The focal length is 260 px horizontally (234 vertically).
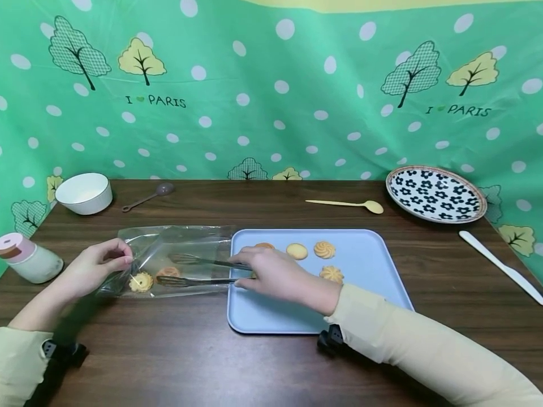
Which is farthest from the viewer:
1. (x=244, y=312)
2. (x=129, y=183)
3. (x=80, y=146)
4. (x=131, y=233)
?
(x=129, y=183)

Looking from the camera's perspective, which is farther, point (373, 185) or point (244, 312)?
point (373, 185)

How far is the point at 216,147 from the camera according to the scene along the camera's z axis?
0.60 m

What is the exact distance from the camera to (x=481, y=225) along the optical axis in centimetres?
61.7

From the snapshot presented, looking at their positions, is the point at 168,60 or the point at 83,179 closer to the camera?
the point at 168,60

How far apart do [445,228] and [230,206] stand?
1.545ft

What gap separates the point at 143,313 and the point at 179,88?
17.80 inches

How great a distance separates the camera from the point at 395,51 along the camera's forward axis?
46.7 cm

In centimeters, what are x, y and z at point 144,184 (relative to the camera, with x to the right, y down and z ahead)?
(-33.3, -5.6, 66.5)

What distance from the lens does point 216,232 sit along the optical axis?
1.730 feet

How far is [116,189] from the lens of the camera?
2.109 ft

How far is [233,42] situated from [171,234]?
1.296 ft

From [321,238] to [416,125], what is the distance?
1.119ft

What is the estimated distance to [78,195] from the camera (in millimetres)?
545

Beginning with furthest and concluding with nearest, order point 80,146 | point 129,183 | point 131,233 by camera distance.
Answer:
point 129,183, point 80,146, point 131,233

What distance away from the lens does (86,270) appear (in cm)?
37.1

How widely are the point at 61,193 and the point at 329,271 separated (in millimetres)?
597

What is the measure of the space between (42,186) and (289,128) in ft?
1.87

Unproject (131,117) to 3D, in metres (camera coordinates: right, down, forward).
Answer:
(-0.289, -0.197, 0.522)

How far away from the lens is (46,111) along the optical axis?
19.64 inches

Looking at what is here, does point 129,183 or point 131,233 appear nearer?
point 131,233

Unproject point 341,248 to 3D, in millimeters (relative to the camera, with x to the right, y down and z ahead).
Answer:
(138, 98, 535)

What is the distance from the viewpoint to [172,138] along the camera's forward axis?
1.867ft
